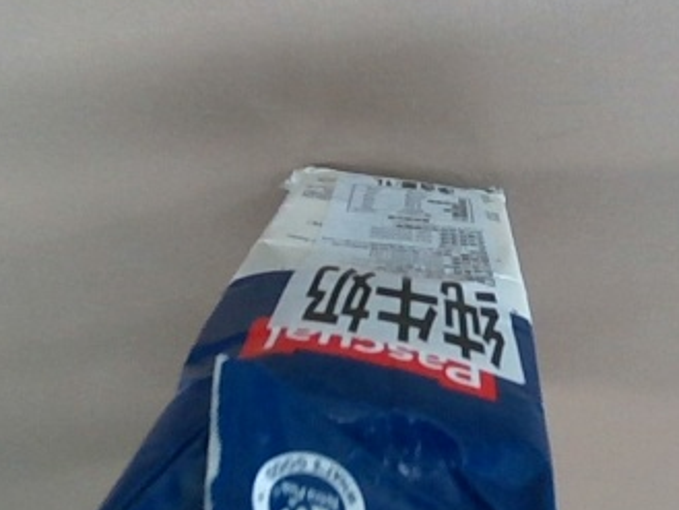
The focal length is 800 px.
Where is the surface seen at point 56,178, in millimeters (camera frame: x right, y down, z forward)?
(-100, -27, 295)

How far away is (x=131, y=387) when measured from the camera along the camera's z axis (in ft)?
1.052

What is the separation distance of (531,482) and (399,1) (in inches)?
7.08

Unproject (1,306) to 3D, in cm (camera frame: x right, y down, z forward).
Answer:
(-12.8, 2.0, 31.4)

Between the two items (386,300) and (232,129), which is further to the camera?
(232,129)

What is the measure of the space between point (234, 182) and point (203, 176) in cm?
1.1

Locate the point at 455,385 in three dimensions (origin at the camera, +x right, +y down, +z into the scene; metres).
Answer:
(0.022, 0.024, 0.147)

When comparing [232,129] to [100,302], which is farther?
[100,302]

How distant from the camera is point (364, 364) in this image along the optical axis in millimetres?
149

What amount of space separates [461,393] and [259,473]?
0.140 feet

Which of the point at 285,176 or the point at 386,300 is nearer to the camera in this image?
the point at 386,300

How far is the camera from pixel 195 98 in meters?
0.280

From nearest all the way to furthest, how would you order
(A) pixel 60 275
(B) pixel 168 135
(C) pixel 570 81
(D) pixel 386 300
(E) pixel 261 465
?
(E) pixel 261 465, (D) pixel 386 300, (C) pixel 570 81, (B) pixel 168 135, (A) pixel 60 275

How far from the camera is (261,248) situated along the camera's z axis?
0.208m

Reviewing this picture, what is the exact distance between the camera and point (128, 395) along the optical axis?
12.68 inches

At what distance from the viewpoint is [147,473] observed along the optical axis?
12.4 centimetres

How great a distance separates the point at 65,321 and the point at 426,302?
0.183 m

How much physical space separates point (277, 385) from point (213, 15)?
17.1 cm

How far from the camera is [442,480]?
12.7 centimetres

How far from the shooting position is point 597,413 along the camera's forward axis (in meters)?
0.305

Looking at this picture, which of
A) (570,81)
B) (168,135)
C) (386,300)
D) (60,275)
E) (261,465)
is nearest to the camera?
(261,465)

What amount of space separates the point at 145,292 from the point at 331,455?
0.637 ft

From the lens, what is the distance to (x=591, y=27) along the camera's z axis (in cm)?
25.8
